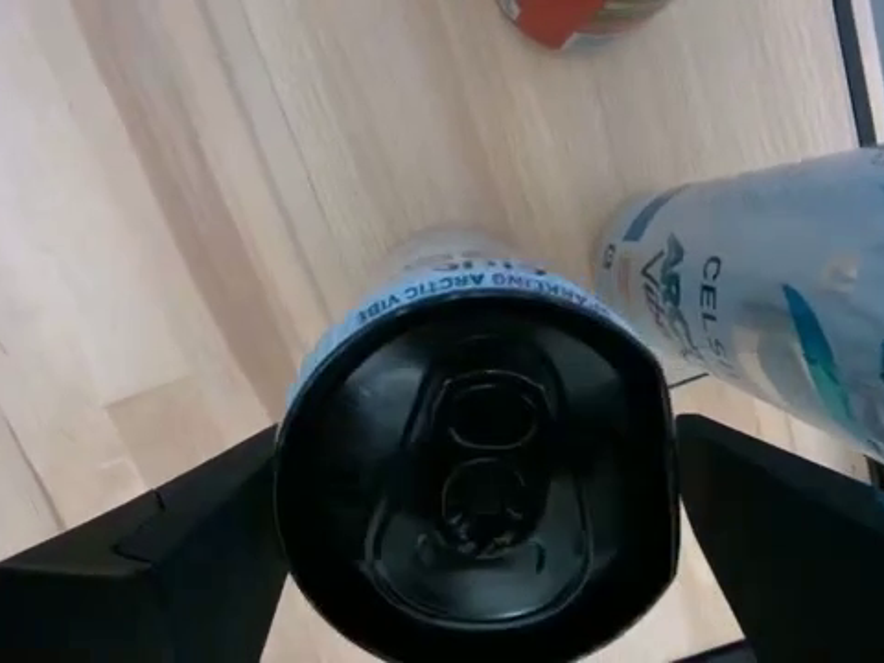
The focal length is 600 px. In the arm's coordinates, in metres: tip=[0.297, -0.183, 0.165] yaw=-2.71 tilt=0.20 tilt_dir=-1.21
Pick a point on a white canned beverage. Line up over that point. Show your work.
White canned beverage: pixel (825, 275)
Where the gripper would land: (499, 436)
Error right in the picture ≈ 0.048 m
Error up in the picture ≈ 0.031 m
Picture right, in the arm's axes = (cos(yaw), sin(yaw)) = (cos(-2.71), sin(-2.71)) = (-0.908, -0.418)
Picture up, in the arm's axes = (-sin(yaw), cos(yaw)) = (0.418, -0.908)
Move = error right × picture right + error up × picture up = 0.048 × (-0.908, -0.418) + 0.031 × (0.418, -0.908) = (-0.031, -0.048) m
New position = tip + move = (0.297, -0.183) + (-0.031, -0.048) = (0.266, -0.231) m
Distance to move = √((-0.031)² + (-0.048)²) = 0.057 m
Lined up before the move (within 0.02 m)? 0.057 ≥ 0.02, so no
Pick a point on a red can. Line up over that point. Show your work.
Red can: pixel (564, 34)
Where the gripper would land: (499, 436)
Error right in the picture ≈ 0.028 m
Error up in the picture ≈ 0.099 m
Picture right, in the arm's axes = (cos(yaw), sin(yaw)) = (cos(-2.71), sin(-2.71)) = (-0.908, -0.418)
Picture up, in the arm's axes = (-sin(yaw), cos(yaw)) = (0.418, -0.908)
Move = error right × picture right + error up × picture up = 0.028 × (-0.908, -0.418) + 0.099 × (0.418, -0.908) = (0.016, -0.102) m
New position = tip + move = (0.297, -0.183) + (0.016, -0.102) = (0.313, -0.285) m
Distance to move = √(0.016² + (-0.102)²) = 0.103 m
Lined up before the move (within 0.02 m)? 0.103 ≥ 0.02, so no
